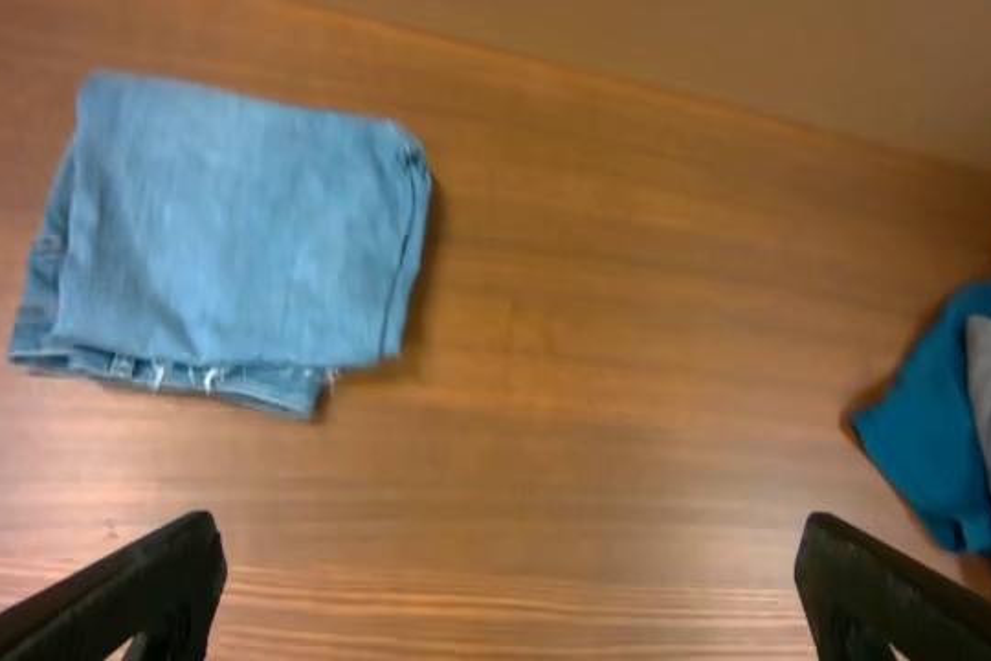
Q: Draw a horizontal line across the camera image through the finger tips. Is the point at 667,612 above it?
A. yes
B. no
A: B
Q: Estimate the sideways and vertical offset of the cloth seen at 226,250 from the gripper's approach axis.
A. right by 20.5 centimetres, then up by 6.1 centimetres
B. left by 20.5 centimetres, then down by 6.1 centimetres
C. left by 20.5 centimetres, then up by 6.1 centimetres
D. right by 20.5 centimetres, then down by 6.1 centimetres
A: B
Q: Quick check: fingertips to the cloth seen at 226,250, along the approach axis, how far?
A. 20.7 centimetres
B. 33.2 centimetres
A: B
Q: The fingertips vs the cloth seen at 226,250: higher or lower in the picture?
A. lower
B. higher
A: A
